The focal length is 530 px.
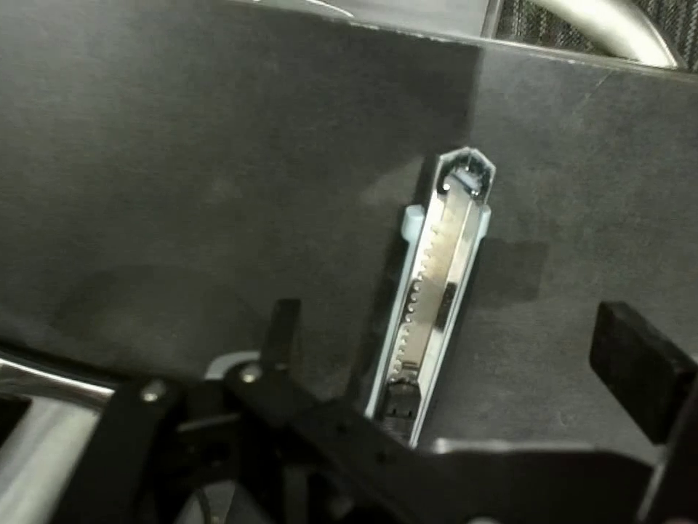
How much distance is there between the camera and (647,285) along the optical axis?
9.27 inches

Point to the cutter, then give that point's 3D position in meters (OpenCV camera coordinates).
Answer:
(428, 284), at (0.032, 0.009, 0.216)

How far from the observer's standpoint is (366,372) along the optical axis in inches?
10.00

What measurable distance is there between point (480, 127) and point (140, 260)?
0.501 feet

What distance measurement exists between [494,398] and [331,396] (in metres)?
0.08

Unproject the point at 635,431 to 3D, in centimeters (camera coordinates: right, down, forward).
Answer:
(14.6, 8.6, 27.0)

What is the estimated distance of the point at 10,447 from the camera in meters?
0.21

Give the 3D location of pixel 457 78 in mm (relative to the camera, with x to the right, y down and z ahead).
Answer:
(40, -68, 198)

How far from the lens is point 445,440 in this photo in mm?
274

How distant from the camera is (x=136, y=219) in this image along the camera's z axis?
8.80 inches

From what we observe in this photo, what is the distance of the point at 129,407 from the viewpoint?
101 mm

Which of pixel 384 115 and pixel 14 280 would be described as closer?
pixel 384 115

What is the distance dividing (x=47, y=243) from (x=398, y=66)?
16.3cm

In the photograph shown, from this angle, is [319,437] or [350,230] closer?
[319,437]

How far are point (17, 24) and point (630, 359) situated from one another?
227 mm

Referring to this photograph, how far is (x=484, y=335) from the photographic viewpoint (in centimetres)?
24.7

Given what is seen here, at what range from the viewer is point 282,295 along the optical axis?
9.39 inches

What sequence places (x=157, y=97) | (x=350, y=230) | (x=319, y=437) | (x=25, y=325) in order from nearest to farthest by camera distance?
1. (x=319, y=437)
2. (x=157, y=97)
3. (x=350, y=230)
4. (x=25, y=325)
